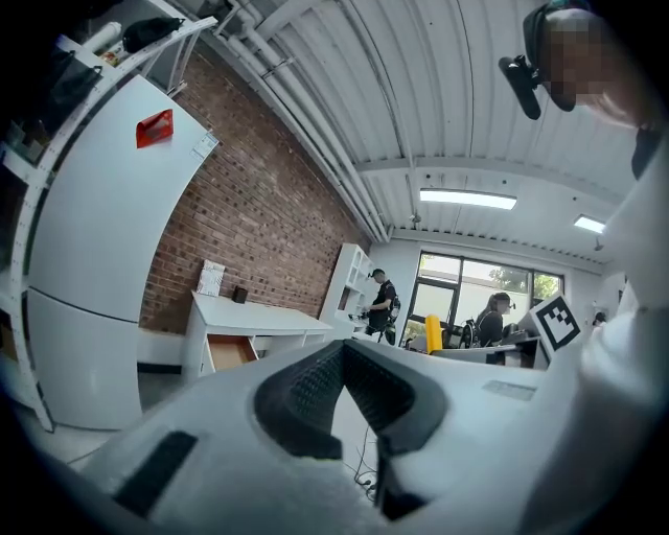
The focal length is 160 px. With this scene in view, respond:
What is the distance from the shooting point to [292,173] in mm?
1596

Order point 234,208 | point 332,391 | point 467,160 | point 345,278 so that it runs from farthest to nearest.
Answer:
point 345,278
point 467,160
point 234,208
point 332,391

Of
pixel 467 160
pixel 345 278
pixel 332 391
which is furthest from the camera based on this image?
pixel 345 278

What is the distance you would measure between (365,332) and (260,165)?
2.548 meters

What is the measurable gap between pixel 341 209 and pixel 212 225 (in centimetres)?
191.3

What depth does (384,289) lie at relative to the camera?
2463mm

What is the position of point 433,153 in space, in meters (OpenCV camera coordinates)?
(1.133, -1.400, 1.545)

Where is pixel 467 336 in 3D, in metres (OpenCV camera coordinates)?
(1.451, 0.816, 1.445)

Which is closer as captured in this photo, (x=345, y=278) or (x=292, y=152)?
(x=292, y=152)

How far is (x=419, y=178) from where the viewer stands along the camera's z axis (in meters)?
1.964

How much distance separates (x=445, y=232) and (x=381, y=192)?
174.3 cm

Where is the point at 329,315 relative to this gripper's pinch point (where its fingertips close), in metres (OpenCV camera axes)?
(-0.180, 0.681, 2.196)

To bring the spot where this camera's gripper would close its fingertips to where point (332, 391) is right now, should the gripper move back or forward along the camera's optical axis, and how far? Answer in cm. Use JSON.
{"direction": "back", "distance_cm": 2.3}

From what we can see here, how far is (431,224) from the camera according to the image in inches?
117.72

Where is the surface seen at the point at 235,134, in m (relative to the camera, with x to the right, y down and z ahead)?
(-0.910, -1.140, 0.975)

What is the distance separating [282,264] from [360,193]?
5.422 feet

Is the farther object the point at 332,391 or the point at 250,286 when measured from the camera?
the point at 250,286

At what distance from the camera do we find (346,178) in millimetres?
1985

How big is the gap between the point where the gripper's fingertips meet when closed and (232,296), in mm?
1546

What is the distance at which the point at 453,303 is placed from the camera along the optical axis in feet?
9.637

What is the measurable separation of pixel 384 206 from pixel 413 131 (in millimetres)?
1619

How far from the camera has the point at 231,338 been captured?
34.70 inches

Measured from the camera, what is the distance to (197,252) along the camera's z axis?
0.967m

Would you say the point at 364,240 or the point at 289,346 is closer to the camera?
the point at 289,346

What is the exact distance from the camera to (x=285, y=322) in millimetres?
1263

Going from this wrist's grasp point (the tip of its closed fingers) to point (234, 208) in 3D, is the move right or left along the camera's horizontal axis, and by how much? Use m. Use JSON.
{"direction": "left", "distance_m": 0.924}

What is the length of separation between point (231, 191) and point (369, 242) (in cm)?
312.5
